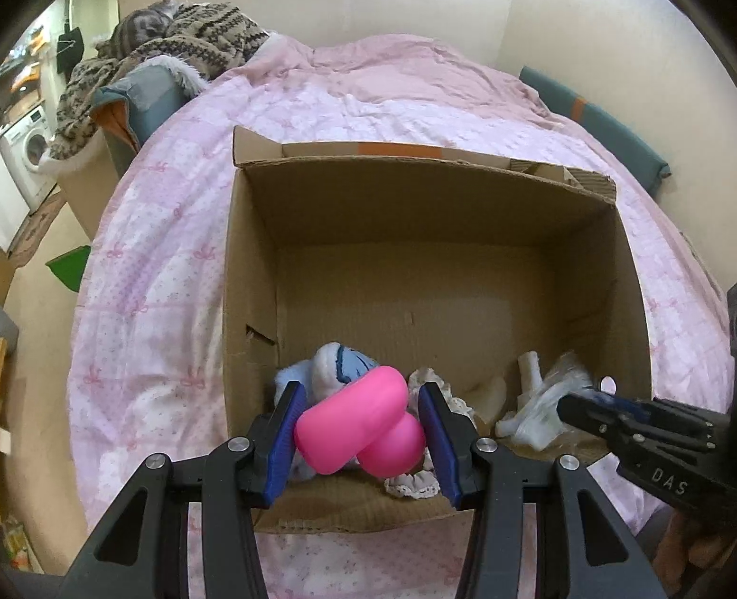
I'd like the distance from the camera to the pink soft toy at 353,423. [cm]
About 8.9 cm.

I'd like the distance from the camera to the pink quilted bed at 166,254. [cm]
About 25.1 cm.

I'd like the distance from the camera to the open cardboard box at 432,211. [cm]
About 19.6 cm.

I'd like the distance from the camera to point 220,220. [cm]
About 29.1 cm.

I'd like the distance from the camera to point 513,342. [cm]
About 23.2 cm.

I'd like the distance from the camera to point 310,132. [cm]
About 46.1 cm.

